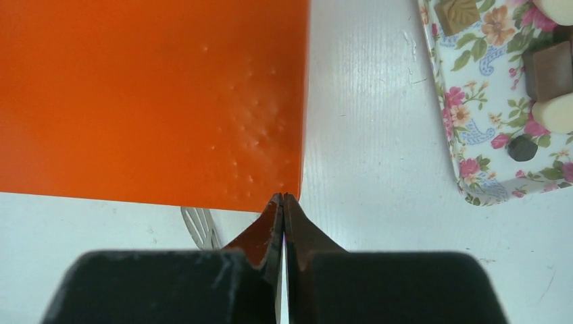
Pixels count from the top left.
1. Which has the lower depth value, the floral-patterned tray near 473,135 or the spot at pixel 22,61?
That's the spot at pixel 22,61.
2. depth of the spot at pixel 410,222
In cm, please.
I'd say 27.7 centimetres.
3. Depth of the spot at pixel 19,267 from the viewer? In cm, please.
Estimated at 35.5 centimetres.
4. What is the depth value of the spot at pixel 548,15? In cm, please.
Its depth is about 18.2 centimetres.
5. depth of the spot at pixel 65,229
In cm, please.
32.2 centimetres or so.
